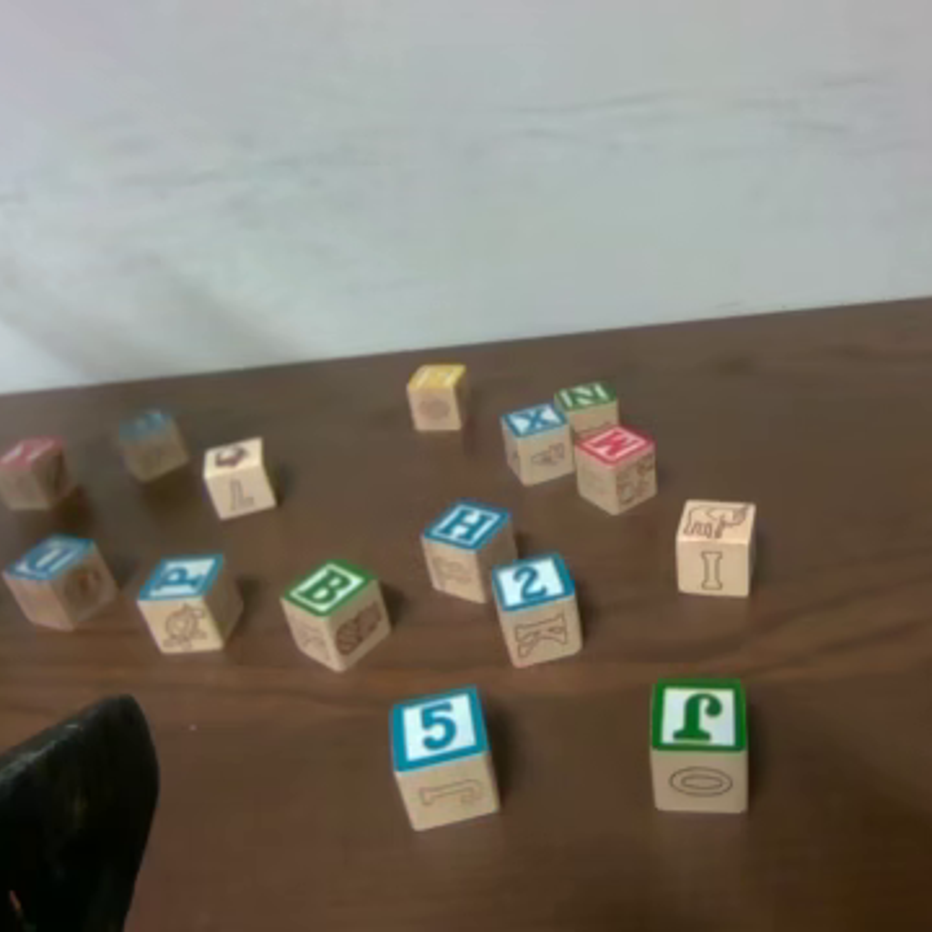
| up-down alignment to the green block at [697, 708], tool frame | 0.114 meters down |
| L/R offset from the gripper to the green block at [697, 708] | 0.041 meters to the right |
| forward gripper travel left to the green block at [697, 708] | 0.143 meters |
